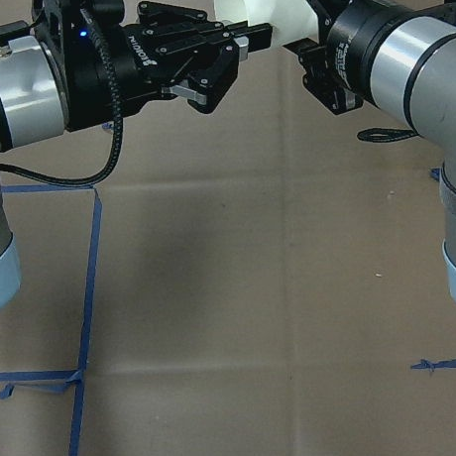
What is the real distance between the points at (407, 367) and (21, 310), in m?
0.46
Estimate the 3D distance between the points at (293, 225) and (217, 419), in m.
0.24
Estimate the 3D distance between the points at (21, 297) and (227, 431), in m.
0.30
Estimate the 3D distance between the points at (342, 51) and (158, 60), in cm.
14.0
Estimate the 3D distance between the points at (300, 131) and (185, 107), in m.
0.16
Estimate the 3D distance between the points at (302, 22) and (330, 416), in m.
0.43
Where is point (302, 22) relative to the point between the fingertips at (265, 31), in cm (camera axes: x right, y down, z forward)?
3.2, -0.8, 0.3
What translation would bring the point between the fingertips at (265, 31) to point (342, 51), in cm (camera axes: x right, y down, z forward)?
5.8, 3.2, -7.8
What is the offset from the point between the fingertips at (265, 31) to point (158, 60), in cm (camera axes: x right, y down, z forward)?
-8.1, 3.7, -6.1
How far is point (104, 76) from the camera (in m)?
0.49
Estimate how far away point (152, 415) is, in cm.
77.4
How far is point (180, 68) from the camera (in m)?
0.53
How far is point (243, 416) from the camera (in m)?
0.77
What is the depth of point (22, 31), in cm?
47.0
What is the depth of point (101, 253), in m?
0.86
